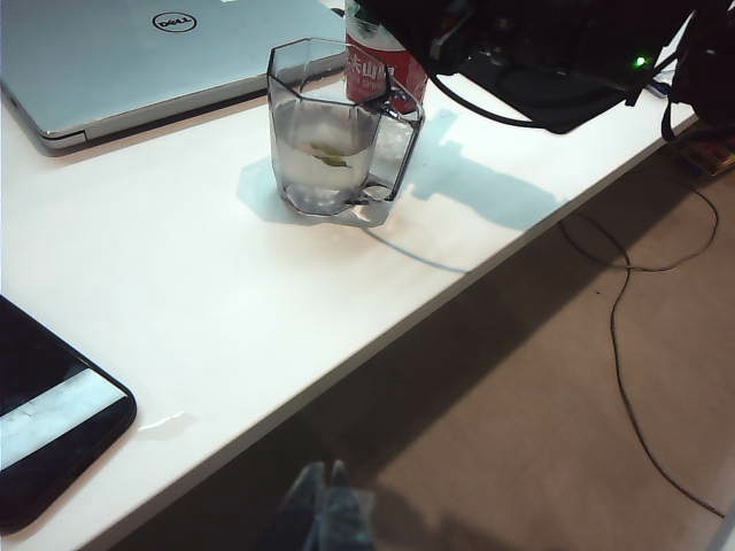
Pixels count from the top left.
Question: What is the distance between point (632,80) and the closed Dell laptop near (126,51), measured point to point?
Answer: roughly 40.6 centimeters

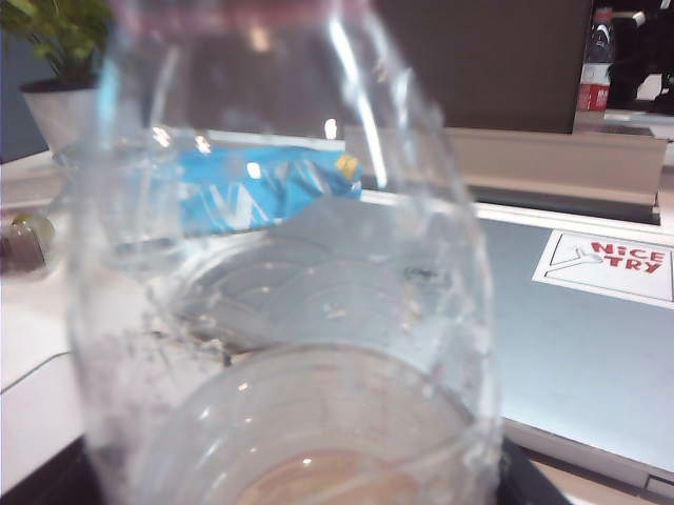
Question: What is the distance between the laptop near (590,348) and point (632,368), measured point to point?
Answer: roughly 2.2 centimeters

